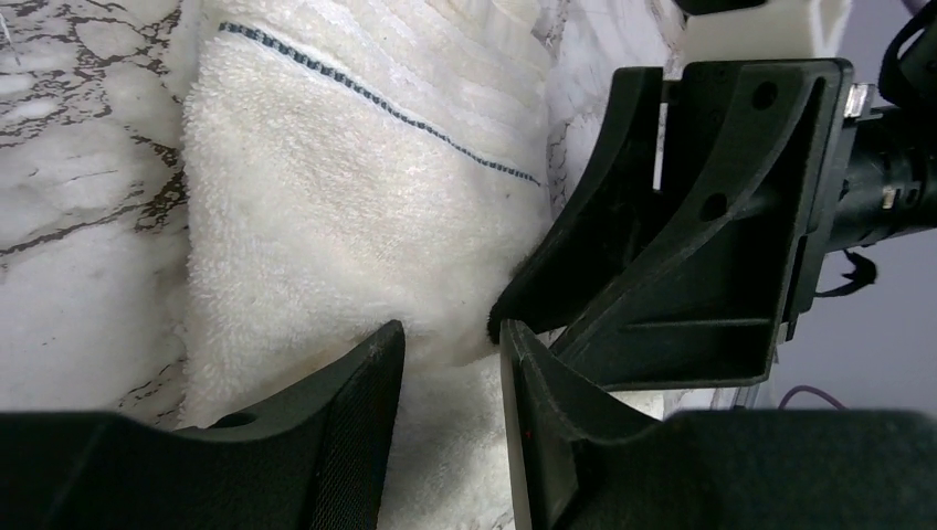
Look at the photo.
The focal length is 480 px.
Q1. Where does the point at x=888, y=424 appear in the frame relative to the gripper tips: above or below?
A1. below

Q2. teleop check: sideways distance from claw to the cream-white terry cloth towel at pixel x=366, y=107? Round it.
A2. left by 1 inch

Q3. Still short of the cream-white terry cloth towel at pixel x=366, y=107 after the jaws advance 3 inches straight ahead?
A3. no

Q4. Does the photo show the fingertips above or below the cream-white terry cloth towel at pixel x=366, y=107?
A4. below

